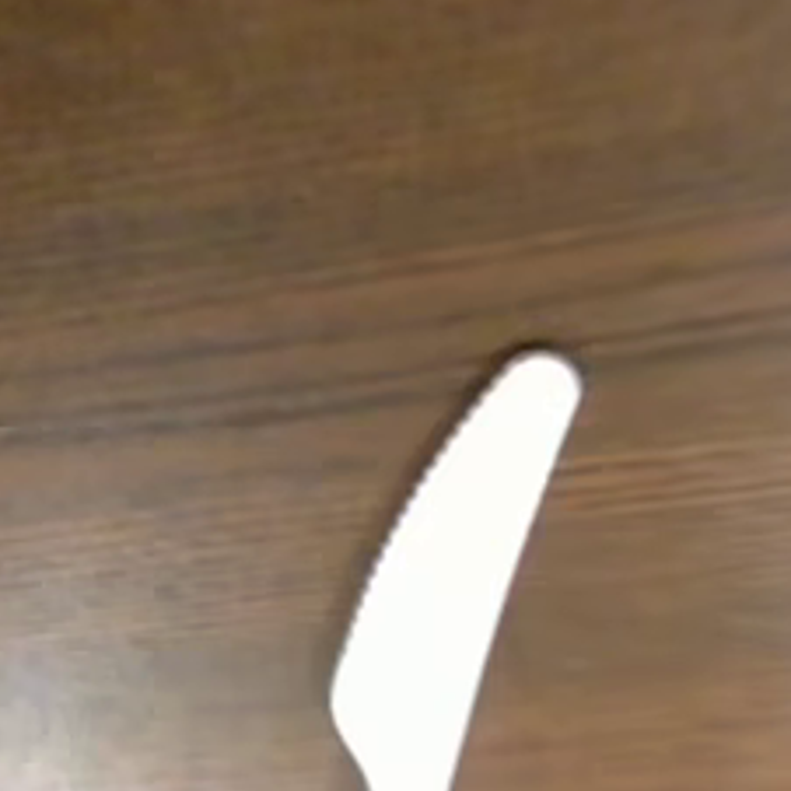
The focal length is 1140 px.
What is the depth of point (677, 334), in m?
0.16
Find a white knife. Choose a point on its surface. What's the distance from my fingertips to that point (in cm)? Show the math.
Where the fingertips would meet: pixel (369, 790), depth ≈ 9.5 cm
White knife: pixel (421, 635), depth ≈ 18.5 cm
Forward = object depth - fingertip depth = 18.5 - 9.5 = 9.0 cm
Right of the fingertips ≈ 0.8 cm
Down from the fingertips ≈ 0.6 cm
Straight-line distance = sqrt(forward^2 + right^2 + down^2) = sqrt(9.0^2 + 0.8^2 + 0.6^2) = 9.1 cm
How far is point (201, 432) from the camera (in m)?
0.17
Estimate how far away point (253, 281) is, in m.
0.16
